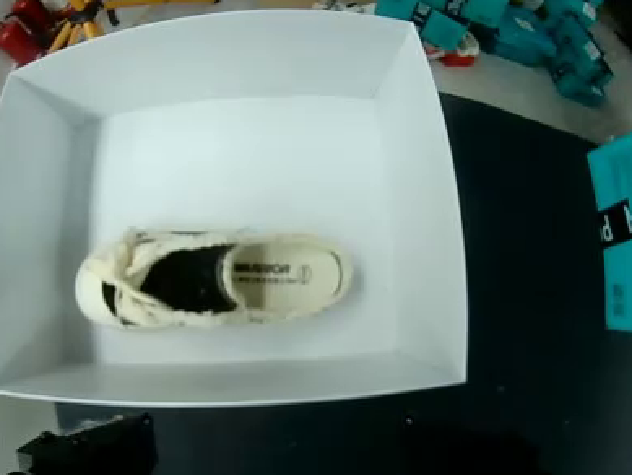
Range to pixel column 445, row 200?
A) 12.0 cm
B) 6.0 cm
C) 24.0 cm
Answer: C) 24.0 cm
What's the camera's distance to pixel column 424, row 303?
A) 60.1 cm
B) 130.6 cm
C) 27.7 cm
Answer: C) 27.7 cm
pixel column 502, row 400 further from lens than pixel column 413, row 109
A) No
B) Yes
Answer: B) Yes
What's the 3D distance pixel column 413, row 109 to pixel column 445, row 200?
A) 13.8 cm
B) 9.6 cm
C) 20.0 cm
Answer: B) 9.6 cm
